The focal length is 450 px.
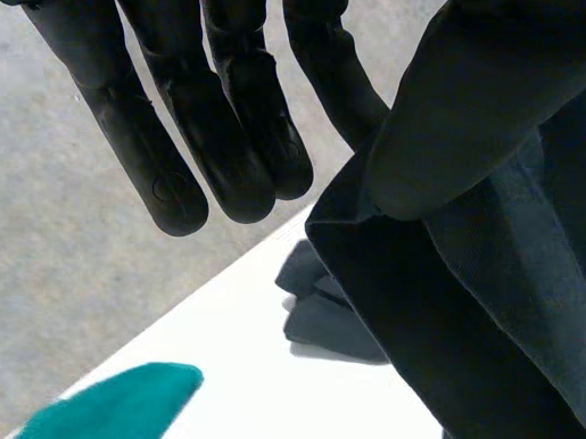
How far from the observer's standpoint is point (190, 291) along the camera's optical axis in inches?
31.99

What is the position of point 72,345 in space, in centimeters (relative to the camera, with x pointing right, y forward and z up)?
(-36.4, 73.3, -20.8)

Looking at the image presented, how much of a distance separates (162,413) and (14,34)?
60.3 cm

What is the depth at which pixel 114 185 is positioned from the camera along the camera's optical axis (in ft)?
2.460

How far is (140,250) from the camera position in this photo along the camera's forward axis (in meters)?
0.773

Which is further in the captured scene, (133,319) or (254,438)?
(133,319)

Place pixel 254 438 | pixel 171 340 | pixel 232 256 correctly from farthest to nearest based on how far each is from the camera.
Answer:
pixel 232 256
pixel 171 340
pixel 254 438

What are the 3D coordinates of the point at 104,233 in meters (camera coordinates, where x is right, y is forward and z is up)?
(-0.315, 0.747, -0.024)

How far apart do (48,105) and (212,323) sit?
0.429 meters

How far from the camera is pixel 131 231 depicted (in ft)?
2.511

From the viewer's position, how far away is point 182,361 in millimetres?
578

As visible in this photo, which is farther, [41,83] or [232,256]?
[232,256]

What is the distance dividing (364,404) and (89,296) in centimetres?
56.1

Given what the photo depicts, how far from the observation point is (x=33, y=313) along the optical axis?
2.322ft

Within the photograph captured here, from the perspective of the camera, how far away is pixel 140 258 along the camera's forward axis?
30.46 inches

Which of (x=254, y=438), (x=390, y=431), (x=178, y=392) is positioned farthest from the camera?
(x=178, y=392)

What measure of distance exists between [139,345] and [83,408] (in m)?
0.279

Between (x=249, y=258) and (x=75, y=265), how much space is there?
0.945 ft

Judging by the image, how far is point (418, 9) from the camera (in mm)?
1002

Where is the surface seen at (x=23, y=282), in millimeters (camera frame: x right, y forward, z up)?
(-423, 700, -99)

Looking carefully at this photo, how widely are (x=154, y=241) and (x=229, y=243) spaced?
13.6 centimetres

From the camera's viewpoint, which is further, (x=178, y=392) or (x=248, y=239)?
(x=248, y=239)

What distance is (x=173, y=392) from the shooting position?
0.474 meters
